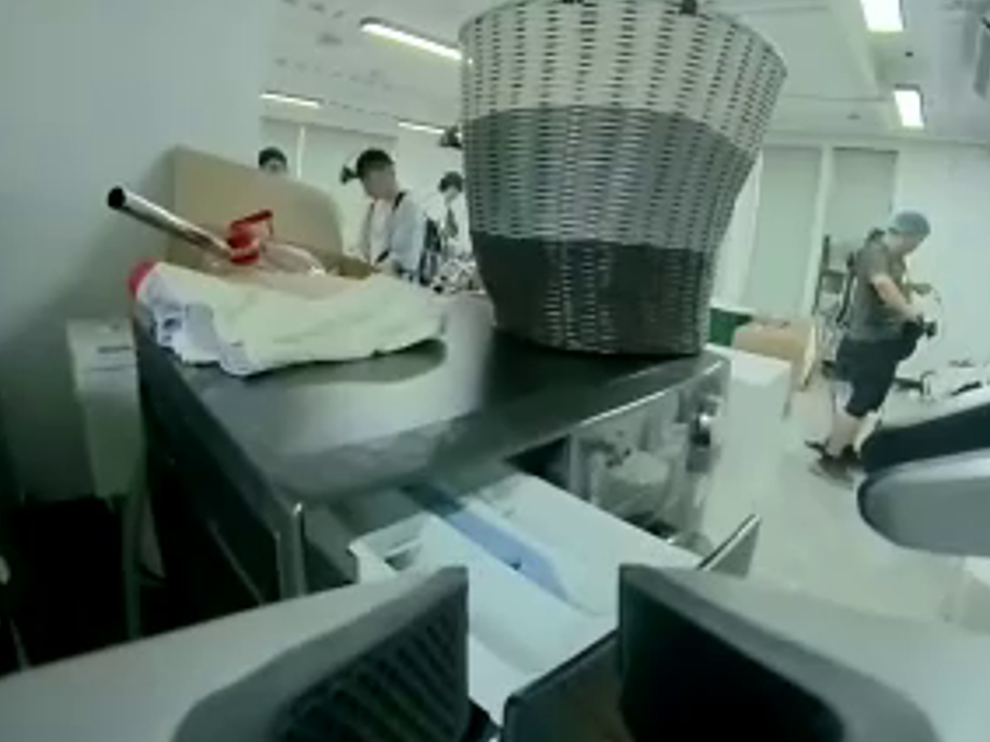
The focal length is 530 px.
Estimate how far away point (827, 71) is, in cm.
368.1
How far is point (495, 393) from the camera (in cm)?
45.3
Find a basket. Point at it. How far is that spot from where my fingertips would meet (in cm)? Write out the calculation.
Where the fingertips would meet: at (575, 549), depth: about 11.0 cm
Basket: at (613, 120), depth: about 55.6 cm
Ahead = object depth - fingertip depth = 55.6 - 11.0 = 44.6 cm
Right of the fingertips: about 7.3 cm
Down from the fingertips: about -25.7 cm
Straight-line distance = sqrt(ahead^2 + right^2 + down^2) = sqrt(44.6^2 + 7.3^2 + (-25.7)^2) = 52.0 cm
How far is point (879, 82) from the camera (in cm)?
347.9
